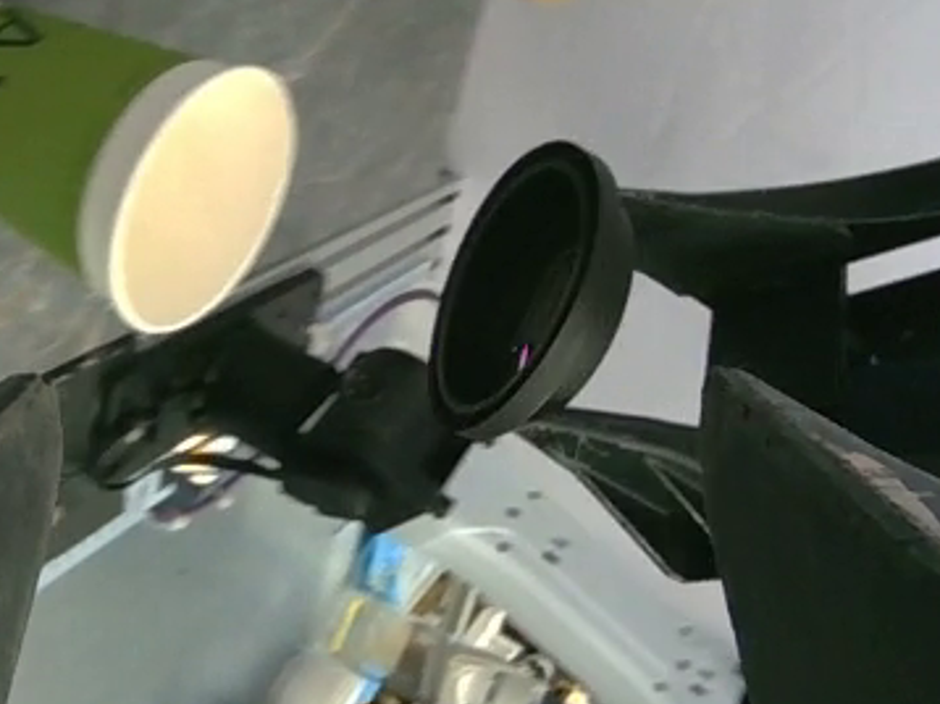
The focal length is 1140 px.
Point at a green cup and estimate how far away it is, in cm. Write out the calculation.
Pixel: (111, 140)
Edges: (58, 259), (114, 35)
Apparent size = √((114 - 58)² + (259 - 35)²) = 231 px
True size ≈ 7.1 cm
Depth = focal length × true size / apparent size = 1140 × 7.1 / 231 = 35.0 cm
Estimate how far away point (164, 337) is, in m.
0.583
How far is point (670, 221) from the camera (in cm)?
34.6
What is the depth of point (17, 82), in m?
0.342
